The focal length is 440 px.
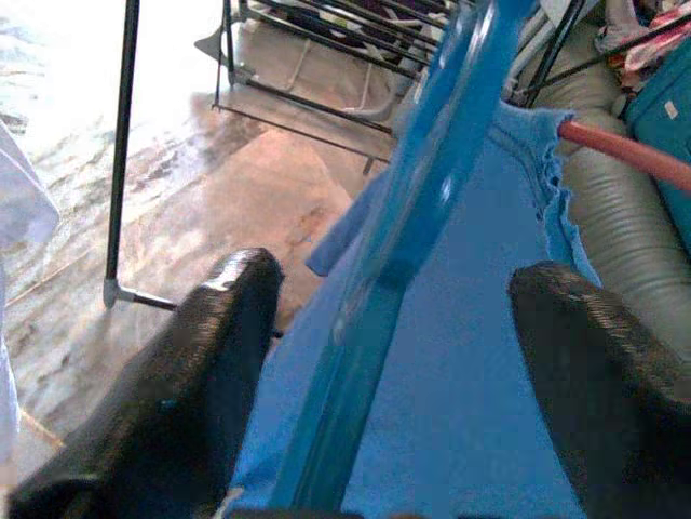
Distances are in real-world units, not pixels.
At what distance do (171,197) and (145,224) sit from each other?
94 mm

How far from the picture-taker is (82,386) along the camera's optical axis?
716 millimetres

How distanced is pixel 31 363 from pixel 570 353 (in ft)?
2.813

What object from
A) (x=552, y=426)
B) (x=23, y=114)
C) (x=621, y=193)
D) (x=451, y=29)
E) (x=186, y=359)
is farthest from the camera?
(x=23, y=114)

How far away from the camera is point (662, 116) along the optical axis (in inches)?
35.33

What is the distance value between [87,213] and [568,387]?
3.285ft

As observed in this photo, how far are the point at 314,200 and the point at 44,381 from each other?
0.651 meters

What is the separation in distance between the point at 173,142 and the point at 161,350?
1.113m

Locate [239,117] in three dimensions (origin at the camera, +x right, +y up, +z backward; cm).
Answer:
(-28.7, 37.0, -118.0)

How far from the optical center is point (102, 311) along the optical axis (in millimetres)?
796

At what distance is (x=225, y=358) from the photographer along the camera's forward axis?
6.6 centimetres

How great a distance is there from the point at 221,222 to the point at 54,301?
1.128ft

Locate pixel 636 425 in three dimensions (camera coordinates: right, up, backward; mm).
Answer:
(41, -24, -61)

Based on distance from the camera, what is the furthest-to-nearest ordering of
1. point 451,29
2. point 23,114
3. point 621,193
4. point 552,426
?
point 23,114, point 621,193, point 451,29, point 552,426

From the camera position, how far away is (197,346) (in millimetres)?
62

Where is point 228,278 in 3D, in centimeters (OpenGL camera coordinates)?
(-2.1, -0.4, -7.9)

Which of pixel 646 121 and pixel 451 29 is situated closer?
pixel 451 29

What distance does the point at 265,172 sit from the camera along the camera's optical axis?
3.570 feet

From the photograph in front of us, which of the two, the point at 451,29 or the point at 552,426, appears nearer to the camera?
the point at 552,426

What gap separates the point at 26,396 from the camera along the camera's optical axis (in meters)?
0.688

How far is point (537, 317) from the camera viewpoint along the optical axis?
0.294 ft

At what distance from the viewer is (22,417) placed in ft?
2.199
